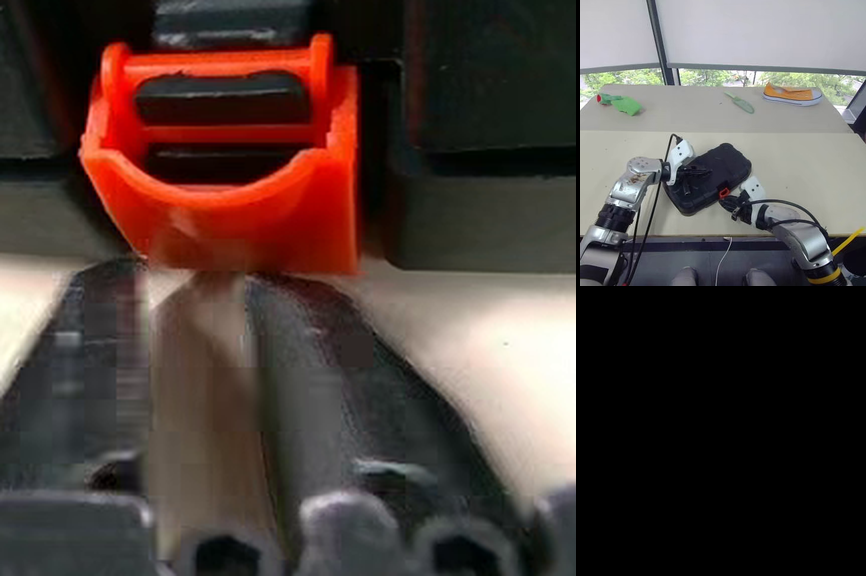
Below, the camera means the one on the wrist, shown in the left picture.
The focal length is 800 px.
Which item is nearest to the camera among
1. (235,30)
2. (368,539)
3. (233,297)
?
(368,539)

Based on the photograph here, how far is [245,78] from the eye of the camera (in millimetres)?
74

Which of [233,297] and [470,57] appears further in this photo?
[233,297]

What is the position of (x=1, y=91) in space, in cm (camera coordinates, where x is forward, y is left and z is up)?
(7.4, 2.8, 2.0)

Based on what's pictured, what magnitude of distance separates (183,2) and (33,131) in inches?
0.78

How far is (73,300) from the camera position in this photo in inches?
3.42

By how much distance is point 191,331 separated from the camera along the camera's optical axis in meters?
0.10

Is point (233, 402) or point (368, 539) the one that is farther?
point (233, 402)

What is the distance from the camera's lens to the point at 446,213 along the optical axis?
86mm

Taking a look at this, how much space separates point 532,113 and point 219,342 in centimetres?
4.4

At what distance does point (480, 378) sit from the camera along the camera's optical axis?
0.10m

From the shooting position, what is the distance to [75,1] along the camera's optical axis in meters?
0.08

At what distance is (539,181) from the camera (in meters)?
0.08

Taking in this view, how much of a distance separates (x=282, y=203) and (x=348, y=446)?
2.7 centimetres

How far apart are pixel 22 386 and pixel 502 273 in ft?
0.19

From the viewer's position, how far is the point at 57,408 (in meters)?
0.07

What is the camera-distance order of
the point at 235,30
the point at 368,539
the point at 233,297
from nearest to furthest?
the point at 368,539 → the point at 235,30 → the point at 233,297

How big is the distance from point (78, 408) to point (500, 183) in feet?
0.15

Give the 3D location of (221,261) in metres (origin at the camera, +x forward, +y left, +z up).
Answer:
(0.095, 0.008, 0.003)

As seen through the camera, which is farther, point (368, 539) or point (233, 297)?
point (233, 297)

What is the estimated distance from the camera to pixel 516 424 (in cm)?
9.6

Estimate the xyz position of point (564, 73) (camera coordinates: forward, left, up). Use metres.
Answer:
(0.069, -0.022, 0.017)

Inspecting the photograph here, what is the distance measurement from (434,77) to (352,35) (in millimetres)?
12
